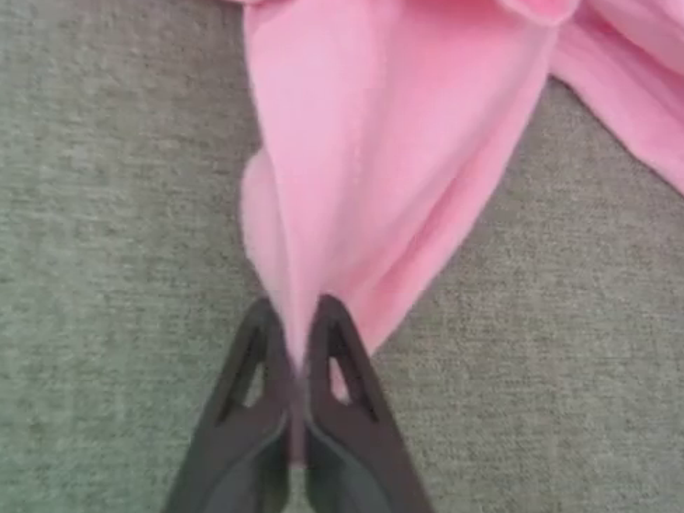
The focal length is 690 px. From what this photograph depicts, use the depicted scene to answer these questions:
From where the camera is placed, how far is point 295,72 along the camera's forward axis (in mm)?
105

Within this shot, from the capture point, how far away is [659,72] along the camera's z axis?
0.16 meters

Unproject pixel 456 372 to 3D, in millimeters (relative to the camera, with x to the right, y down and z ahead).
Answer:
(21, 22, 134)

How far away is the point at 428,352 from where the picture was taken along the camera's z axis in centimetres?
13.3

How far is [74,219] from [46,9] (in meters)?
0.04

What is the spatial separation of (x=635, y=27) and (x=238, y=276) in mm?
97

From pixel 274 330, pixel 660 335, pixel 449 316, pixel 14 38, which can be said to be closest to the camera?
pixel 274 330

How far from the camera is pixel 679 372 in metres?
0.16

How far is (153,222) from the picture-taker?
4.63 inches

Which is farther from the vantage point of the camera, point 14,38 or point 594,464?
point 594,464

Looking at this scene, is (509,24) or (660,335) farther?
(660,335)

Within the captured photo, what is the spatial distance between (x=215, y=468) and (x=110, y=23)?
0.296ft

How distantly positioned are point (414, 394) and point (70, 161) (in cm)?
7.3

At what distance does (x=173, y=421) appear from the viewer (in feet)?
0.36

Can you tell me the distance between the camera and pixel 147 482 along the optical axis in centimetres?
10.7

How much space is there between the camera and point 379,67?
0.11 m

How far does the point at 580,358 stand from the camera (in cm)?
14.8

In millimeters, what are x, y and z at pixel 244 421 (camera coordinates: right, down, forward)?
(-11, 18, 77)

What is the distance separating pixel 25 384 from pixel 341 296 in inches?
1.93

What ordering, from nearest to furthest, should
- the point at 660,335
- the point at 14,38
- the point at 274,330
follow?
the point at 274,330 < the point at 14,38 < the point at 660,335

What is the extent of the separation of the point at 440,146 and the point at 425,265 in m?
0.02

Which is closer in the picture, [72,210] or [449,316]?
[72,210]

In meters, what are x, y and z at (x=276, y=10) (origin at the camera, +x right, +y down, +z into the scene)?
(-0.011, -0.040, 0.111)
